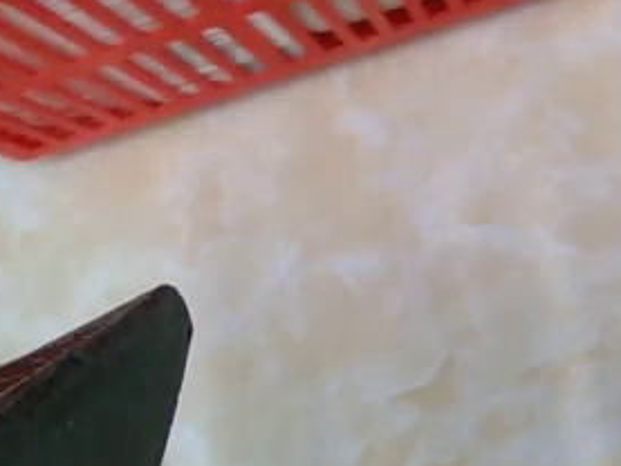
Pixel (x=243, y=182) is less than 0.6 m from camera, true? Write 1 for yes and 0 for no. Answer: 1
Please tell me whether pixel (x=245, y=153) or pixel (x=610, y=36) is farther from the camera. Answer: pixel (x=245, y=153)
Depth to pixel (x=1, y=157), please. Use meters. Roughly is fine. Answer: 0.42 m
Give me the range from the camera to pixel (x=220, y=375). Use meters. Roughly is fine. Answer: 0.34 m
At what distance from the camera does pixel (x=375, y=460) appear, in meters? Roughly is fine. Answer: 0.31 m
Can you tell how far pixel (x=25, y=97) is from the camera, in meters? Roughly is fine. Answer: 0.34 m
